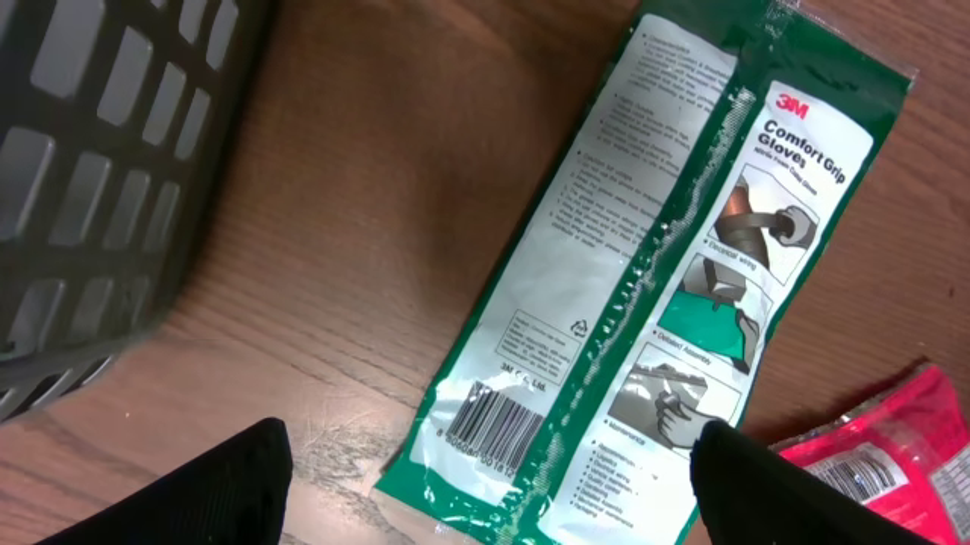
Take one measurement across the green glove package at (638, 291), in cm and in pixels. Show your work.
Real size ≈ 12.7 cm
Endpoints: (521, 227), (759, 357)
Size in pixels = √((759 − 521)² + (357 − 227)²) = 271 px
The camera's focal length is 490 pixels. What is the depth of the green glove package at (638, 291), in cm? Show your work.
Distance from the camera = focal length × real size ÷ size in pixels = 490 × 12.7 ÷ 271 = 23.0 cm
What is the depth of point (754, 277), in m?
0.226
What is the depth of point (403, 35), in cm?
24.2
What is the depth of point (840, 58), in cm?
24.3
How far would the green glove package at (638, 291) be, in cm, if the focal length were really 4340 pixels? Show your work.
Distance from the camera = focal length × real size ÷ size in pixels = 4340 × 12.7 ÷ 271 = 203.4 cm
